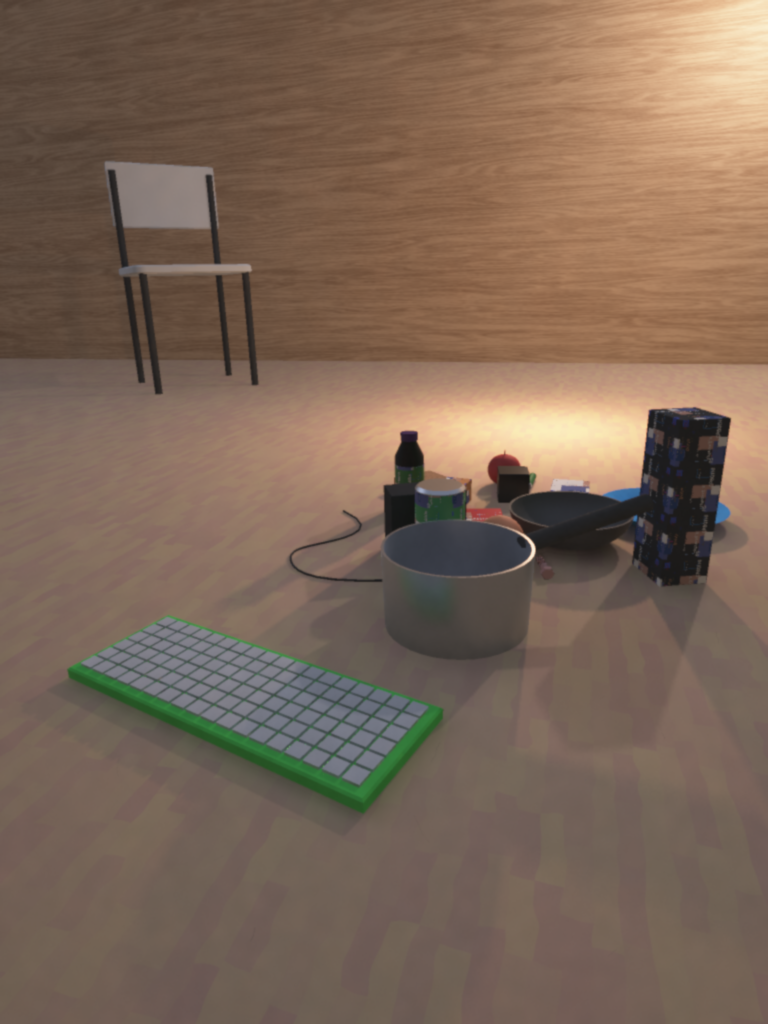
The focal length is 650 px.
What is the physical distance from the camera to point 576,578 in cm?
85.8

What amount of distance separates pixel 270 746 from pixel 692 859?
31.8cm

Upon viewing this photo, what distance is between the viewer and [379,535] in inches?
40.27

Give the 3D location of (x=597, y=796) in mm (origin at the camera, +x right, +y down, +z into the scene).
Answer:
(162, 216, 495)

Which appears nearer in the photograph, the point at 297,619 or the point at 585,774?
the point at 585,774

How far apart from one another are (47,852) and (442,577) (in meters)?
0.392

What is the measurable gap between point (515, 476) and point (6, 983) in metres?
0.948

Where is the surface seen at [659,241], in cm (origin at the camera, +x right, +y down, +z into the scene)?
(120.3, -118.1, 284.6)

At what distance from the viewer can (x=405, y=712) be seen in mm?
573

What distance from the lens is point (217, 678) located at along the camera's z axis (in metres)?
0.627

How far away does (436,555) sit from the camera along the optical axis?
32.08 inches

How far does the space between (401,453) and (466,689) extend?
543 mm

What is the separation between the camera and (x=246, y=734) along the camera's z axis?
54.7 centimetres

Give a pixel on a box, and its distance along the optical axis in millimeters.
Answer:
(680, 494), 790 millimeters

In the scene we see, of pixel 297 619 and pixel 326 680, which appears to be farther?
pixel 297 619

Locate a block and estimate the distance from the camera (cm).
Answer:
(512, 482), 114.4 cm

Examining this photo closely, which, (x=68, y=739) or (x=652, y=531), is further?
(x=652, y=531)

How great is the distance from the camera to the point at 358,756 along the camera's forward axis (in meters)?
0.521

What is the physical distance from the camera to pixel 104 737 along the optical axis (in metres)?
0.574
